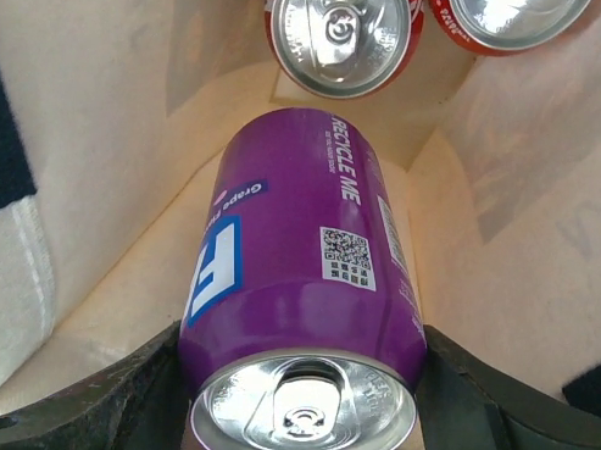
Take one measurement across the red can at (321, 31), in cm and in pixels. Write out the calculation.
Physical size ≈ 6.2 cm
Edge pixels: (267, 31), (422, 31)
Size in the image = 422 − 267 = 155 px
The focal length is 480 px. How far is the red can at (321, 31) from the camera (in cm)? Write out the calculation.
Distance = focal length × physical size / size in the image = 480 × 6.2 / 155 = 19.2 cm
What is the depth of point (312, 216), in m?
0.121
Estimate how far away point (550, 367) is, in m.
0.136
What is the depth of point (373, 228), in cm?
12.8
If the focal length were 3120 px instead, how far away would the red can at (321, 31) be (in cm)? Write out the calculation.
Distance = focal length × physical size / size in the image = 3120 × 6.2 / 155 = 124.8 cm
